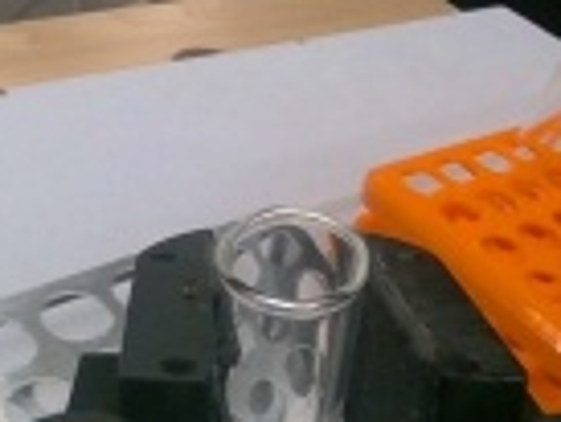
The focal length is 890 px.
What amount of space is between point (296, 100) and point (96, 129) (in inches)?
4.79

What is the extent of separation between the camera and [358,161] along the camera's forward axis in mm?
467

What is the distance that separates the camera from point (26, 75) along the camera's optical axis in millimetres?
502

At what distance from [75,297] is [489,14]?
504 mm

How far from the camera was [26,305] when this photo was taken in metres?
0.23

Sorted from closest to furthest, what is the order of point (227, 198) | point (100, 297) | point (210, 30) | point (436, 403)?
point (436, 403)
point (100, 297)
point (227, 198)
point (210, 30)

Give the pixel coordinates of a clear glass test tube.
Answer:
(284,419)

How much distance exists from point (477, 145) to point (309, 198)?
7.9cm

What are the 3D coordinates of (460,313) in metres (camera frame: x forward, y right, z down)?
(0.092, 0.018, 0.011)

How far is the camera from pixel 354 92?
0.53 meters

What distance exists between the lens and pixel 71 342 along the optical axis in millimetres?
223

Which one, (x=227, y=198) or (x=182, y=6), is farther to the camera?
(x=182, y=6)

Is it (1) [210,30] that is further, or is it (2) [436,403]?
(1) [210,30]

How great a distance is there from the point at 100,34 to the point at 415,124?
203 mm

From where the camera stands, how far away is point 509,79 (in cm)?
58.9

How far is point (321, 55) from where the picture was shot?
1.830 feet

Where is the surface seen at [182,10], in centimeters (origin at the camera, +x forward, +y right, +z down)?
(61.6, -6.9, -13.5)

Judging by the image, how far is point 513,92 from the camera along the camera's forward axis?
575 millimetres
